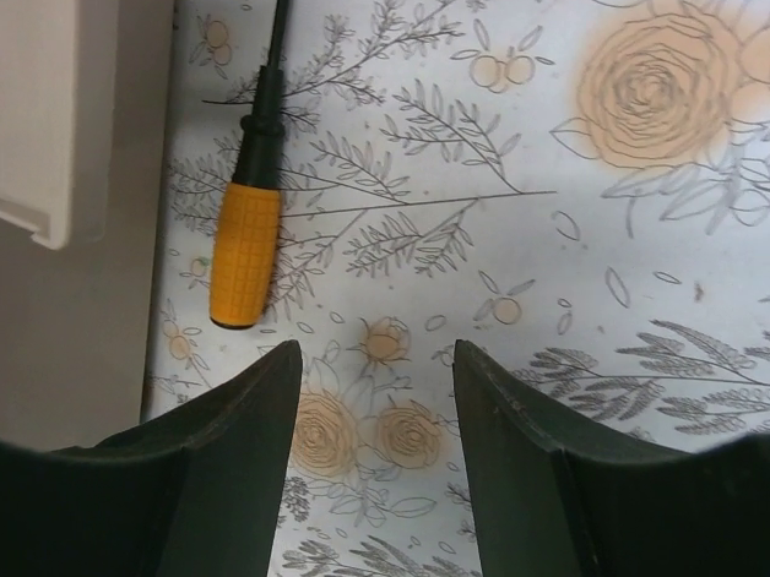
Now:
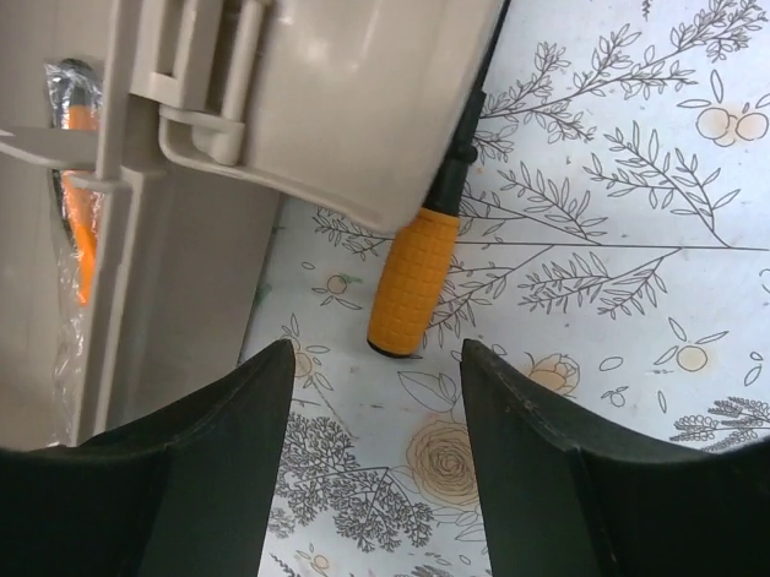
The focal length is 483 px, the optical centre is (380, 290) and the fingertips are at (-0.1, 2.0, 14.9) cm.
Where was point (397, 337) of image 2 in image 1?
[239, 311]
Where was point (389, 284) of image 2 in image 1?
[221, 262]
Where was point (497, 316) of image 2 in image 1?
[330, 285]
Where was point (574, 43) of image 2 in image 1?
[354, 12]
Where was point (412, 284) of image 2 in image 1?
[244, 259]
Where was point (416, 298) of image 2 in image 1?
[248, 271]
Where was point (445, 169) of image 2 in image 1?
[252, 145]
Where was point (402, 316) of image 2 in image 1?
[240, 290]
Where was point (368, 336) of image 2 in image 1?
[210, 312]
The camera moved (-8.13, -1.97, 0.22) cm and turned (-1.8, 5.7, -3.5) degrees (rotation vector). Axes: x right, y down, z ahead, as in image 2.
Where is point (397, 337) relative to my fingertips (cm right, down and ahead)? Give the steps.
In image 1: (239, 311)
Lens distortion: small
Corrected for the turn = (239, 311) rotated by (1.8, -5.7, 3.5) degrees = (185, 286)
Disparity in x = 185 − 397 = -212 px
Pixels from centre = 185 − 380 = -195 px
Depth = (focal length × move right − pixels from centre × move ahead) / disparity = (483 × (-8.13) − (-195) × 0.22) / (-212) = (-3926.79 − (-42.9)) / (-212) = -3883.89 / (-212) = 18.3 cm
Right of the camera = (x − centre x) × depth / focal length = (397 − 380) × 18.3 / 483 = 0.6 cm
Down from the camera = (y − centre y) × depth / focal length = (337 − 290) × 18.3 / 483 = 1.8 cm
From the fingertips = (right, down, depth) − fingertips = (0.6, 1.8, 18.3) − (-0.1, 2.0, 14.9) = (0.7, -0.2, 3.4) cm
Between the fingers? no
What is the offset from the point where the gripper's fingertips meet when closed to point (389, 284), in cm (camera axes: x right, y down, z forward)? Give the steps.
In image 1: (221, 262)
Lens distortion: small
Corrected for the turn = (221, 262) rotated by (1.8, -5.7, 3.5) degrees = (168, 234)
Disparity in x = 168 − 389 = -221 px
Pixels from centre = 168 − 380 = -212 px
Depth = (focal length × move right − pixels from centre × move ahead) / disparity = (483 × (-8.13) − (-212) × 0.22) / (-221) = (-3926.79 − (-46.64)) / (-221) = -3880.15 / (-221) = 17.6 cm
Right of the camera = (x − centre x) × depth / focal length = (389 − 380) × 17.6 / 483 = 0.3 cm
Down from the camera = (y − centre y) × depth / focal length = (284 − 290) × 17.6 / 483 = -0.2 cm
From the fingertips = (right, down, depth) − fingertips = (0.3, -0.2, 17.6) − (-0.1, 2.0, 14.9) = (0.4, -2.2, 2.7) cm
Between the fingers? no
